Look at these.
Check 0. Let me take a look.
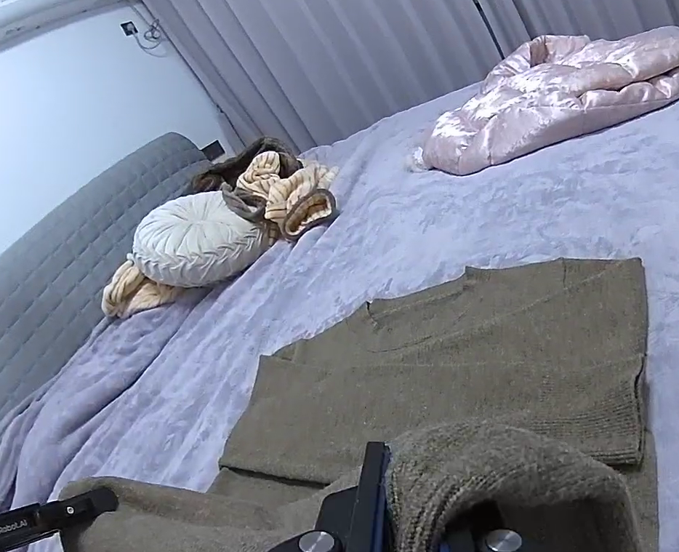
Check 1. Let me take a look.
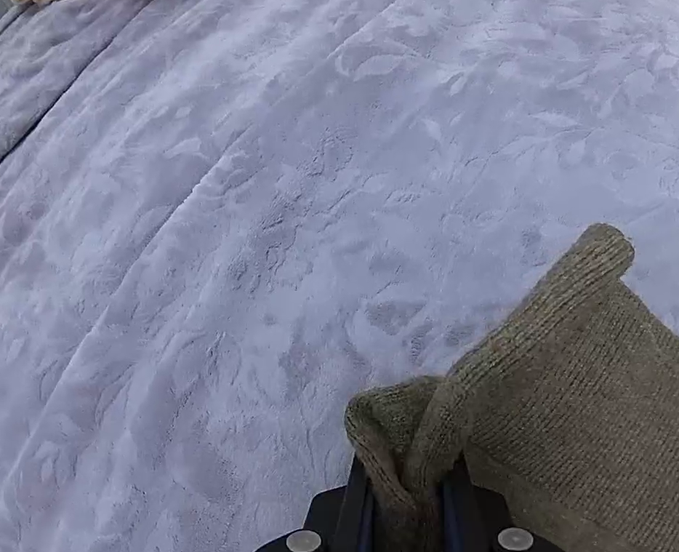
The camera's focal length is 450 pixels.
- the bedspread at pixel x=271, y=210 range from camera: 23.1 cm
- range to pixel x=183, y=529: 18.7 cm
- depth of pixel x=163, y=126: 31.6 cm
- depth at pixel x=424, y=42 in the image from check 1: 25.6 cm
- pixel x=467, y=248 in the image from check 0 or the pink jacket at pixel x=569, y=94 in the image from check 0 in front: pixel x=467, y=248 in the image from check 0
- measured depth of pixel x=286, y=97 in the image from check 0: 209.6 cm
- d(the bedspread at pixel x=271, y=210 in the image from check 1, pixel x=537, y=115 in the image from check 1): 15.0 cm
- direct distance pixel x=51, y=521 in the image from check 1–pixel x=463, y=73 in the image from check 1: 37.4 cm
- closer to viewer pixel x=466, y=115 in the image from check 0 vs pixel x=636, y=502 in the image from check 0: pixel x=636, y=502 in the image from check 0
